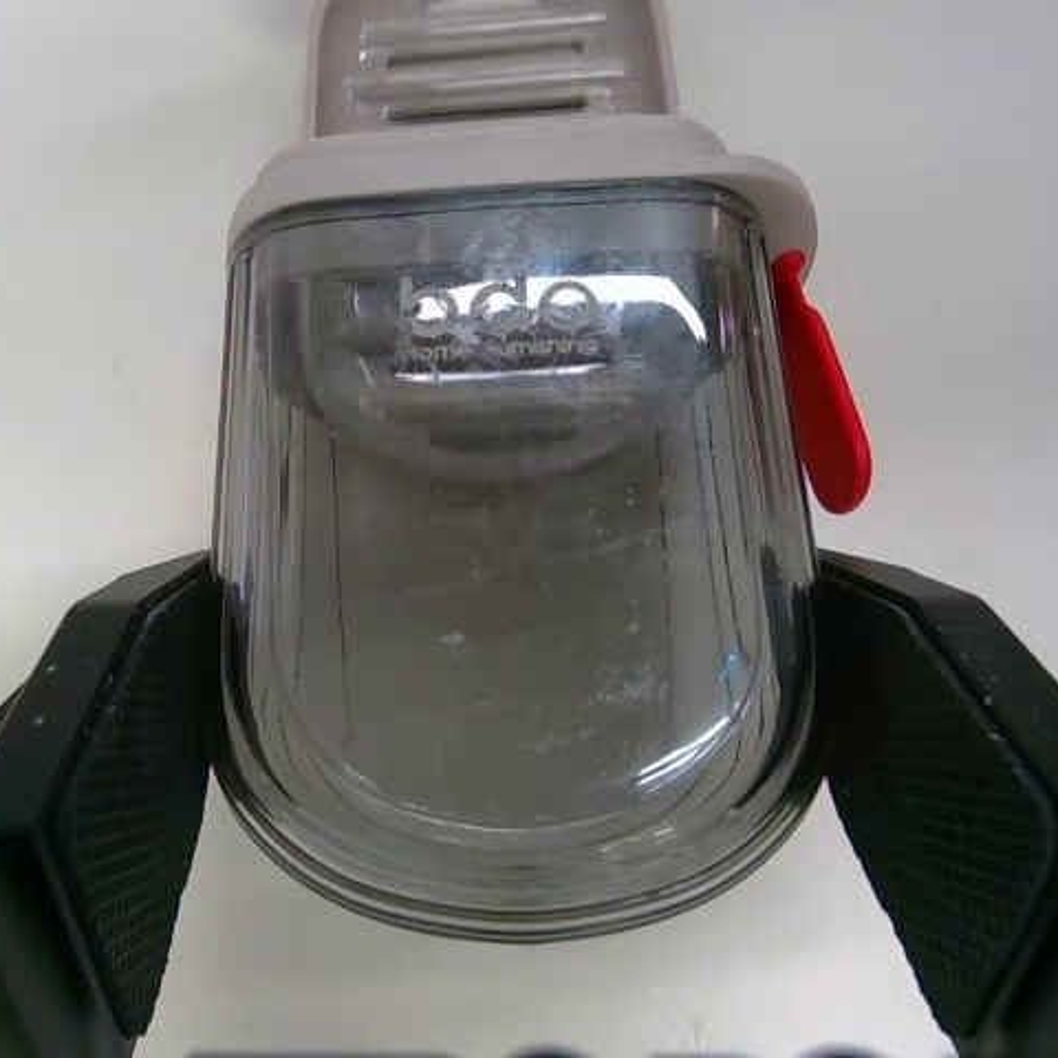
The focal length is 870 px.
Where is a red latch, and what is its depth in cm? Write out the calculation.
Pixel: (821, 411)
Opposite edges: (790, 252), (848, 512)
Span in the image = √((848 − 790)² + (512 − 252)²) = 266 px
Actual span ≈ 3.1 cm
Depth = focal length × actual span ÷ span in the image = 870 × 3.1 ÷ 266 = 10.1 cm
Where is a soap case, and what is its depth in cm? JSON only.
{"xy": [512, 596], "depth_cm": 8.8}
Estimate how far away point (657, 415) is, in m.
0.089
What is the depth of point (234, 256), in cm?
9.9
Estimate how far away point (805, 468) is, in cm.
10.2
